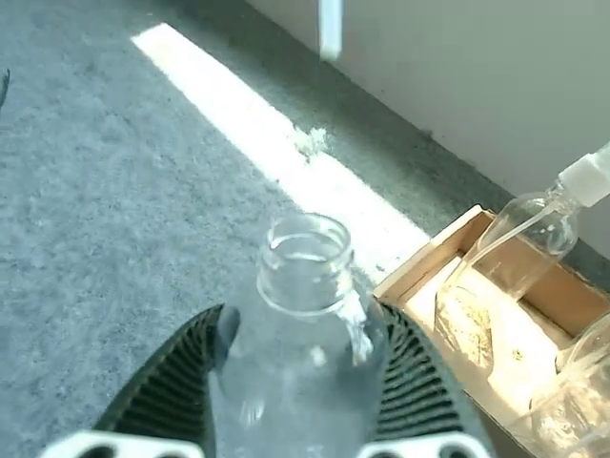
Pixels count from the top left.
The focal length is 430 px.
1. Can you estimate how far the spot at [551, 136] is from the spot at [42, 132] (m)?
Looks like 0.418 m.
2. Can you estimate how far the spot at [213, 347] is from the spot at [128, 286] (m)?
Looks like 0.143 m.
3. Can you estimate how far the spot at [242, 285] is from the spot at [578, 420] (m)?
Looks like 0.212 m.
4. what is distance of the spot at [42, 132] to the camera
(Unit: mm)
Depth: 291 mm.
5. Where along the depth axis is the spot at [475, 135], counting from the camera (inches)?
Its depth is about 17.6 in.
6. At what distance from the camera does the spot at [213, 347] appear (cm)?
Approximately 10.6 cm.
